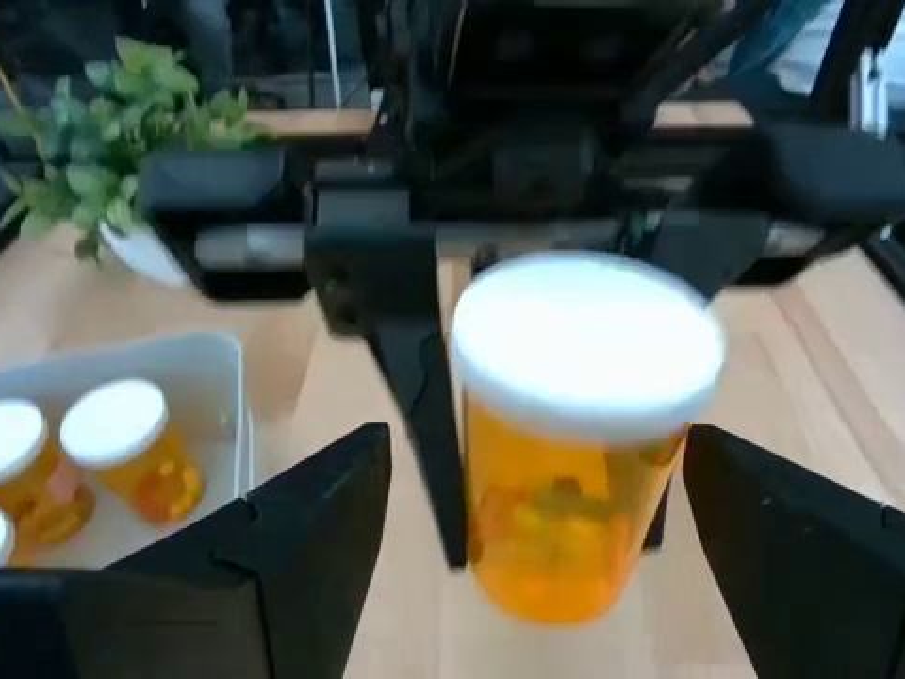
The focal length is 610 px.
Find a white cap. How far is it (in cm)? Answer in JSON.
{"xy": [591, 342], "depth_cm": 9.7}
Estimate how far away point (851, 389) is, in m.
0.377
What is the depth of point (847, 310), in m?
0.432
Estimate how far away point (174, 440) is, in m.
0.300
